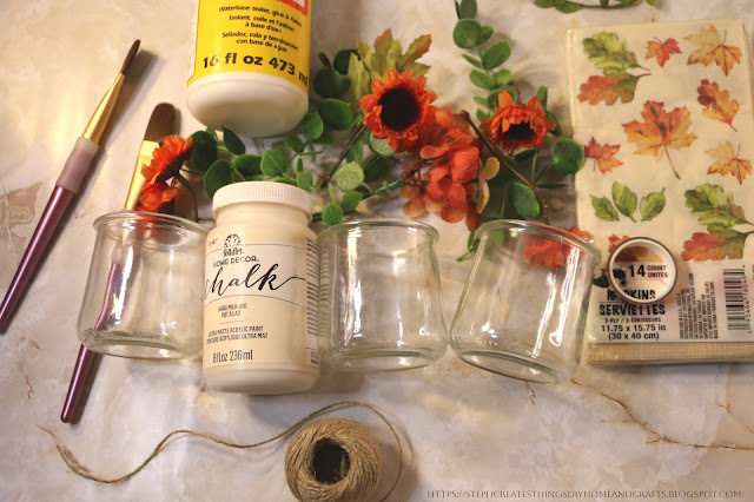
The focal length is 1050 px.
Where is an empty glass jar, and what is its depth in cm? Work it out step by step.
Location: (526, 302)
Edges: (508, 375), (543, 225)
Size in the image = sqrt((543 - 508)^2 + (375 - 225)^2) = 154 px
True size ≈ 8.0 cm
Distance from the camera = focal length * true size / size in the image = 1050 * 8.0 / 154 = 54.5 cm
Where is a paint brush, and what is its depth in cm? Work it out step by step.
Location: (114, 277)
Edges: (67, 421), (164, 103)
Size in the image = sqrt((164 - 67)^2 + (421 - 103)^2) = 332 px
True size ≈ 19.2 cm
Distance from the camera = focal length * true size / size in the image = 1050 * 19.2 / 332 = 60.7 cm
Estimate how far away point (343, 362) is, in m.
0.55
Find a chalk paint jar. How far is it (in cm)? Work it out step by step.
Location: (262, 290)
Edges: (259, 394), (262, 182)
Size in the image = sqrt((262 - 259)^2 + (394 - 182)^2) = 212 px
True size ≈ 10.9 cm
Distance from the camera = focal length * true size / size in the image = 1050 * 10.9 / 212 = 54.0 cm
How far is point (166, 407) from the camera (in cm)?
59.2
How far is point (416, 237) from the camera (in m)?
0.56
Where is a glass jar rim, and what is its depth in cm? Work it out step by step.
Location: (378, 223)
Edges: (319, 233), (436, 229)
Size in the image = sqrt((436 - 319)^2 + (233 - 229)^2) = 117 px
True size ≈ 6.3 cm
Distance from the camera = focal length * true size / size in the image = 1050 * 6.3 / 117 = 56.5 cm
